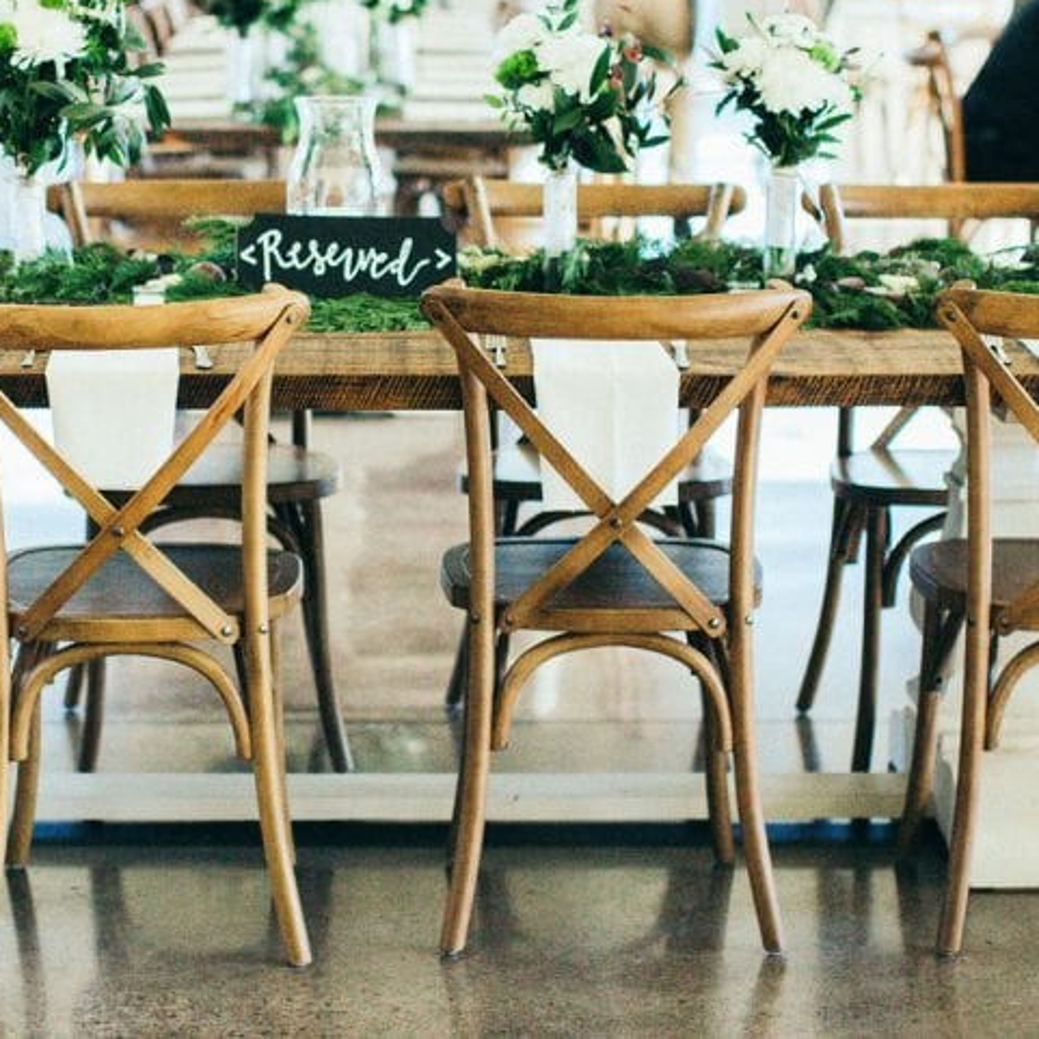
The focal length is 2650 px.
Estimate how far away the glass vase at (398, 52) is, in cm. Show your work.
Endpoints: (405, 21), (403, 92)
Real size ≈ 17.8 cm
Size in pixels = √((405 - 403)² + (92 - 21)²) = 71 px
Depth = focal length · real size / size in pixels = 2650 · 17.8 / 71 = 664.4 cm
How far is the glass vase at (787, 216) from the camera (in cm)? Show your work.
Endpoints: (784, 166), (784, 279)
Real size ≈ 16.5 cm
Size in pixels = 279 - 166 = 113 px
Depth = focal length · real size / size in pixels = 2650 · 16.5 / 113 = 386.9 cm
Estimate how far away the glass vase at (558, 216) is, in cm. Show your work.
Endpoints: (560, 169), (559, 254)
Real size ≈ 12.1 cm
Size in pixels = √((560 - 559)² + (254 - 169)²) = 85 px
Depth = focal length · real size / size in pixels = 2650 · 12.1 / 85 = 377.2 cm
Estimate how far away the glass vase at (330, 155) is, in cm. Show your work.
Endpoints: (336, 94), (336, 215)
Real size ≈ 17.7 cm
Size in pixels = 215 - 94 = 121 px
Depth = focal length · real size / size in pixels = 2650 · 17.7 / 121 = 387.6 cm
